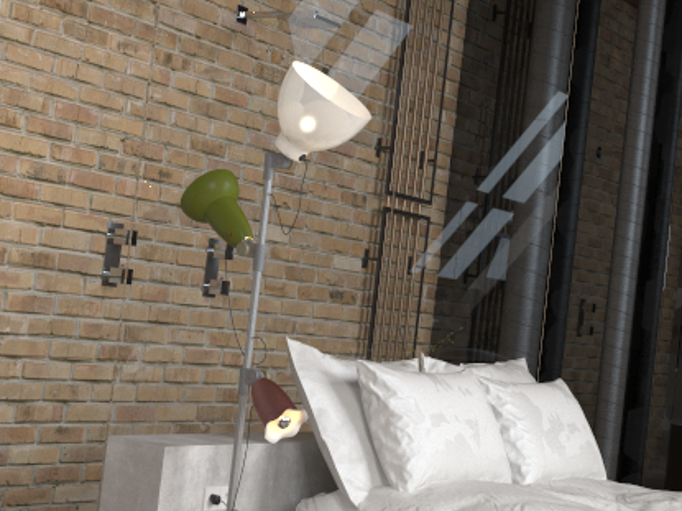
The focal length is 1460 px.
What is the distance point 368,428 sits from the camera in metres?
4.44

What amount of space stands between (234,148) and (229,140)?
35 millimetres

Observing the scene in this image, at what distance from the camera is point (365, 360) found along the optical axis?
4710 millimetres

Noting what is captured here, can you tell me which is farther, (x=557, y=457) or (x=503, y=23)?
(x=503, y=23)

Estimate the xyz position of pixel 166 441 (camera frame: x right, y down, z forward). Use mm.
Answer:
(-493, 525, 4118)

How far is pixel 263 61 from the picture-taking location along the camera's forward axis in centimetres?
456

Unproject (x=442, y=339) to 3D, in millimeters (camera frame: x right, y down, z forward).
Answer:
(397, 327, 5696)

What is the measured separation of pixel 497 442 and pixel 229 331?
3.14 ft

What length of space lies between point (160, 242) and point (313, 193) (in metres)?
0.79

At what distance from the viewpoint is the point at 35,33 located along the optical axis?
5.19 meters

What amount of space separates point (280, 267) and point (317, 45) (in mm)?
747

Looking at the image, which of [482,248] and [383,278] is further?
[482,248]

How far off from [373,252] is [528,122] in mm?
1310

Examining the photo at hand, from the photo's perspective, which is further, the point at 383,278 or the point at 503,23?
the point at 503,23

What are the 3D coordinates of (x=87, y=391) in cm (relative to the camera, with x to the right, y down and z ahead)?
(-97, 52, 555)

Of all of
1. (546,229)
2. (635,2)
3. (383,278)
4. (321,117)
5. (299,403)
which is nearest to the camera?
(321,117)

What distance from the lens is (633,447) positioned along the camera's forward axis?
714 cm

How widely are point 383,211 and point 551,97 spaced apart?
1.45 m

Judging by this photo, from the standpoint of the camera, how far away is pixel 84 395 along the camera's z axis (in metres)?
5.54

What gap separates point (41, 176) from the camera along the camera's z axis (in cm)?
526

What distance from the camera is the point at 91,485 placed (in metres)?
5.61

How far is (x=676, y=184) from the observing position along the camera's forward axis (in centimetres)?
714

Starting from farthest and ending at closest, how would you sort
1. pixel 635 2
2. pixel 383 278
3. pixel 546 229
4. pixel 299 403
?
pixel 635 2, pixel 546 229, pixel 383 278, pixel 299 403
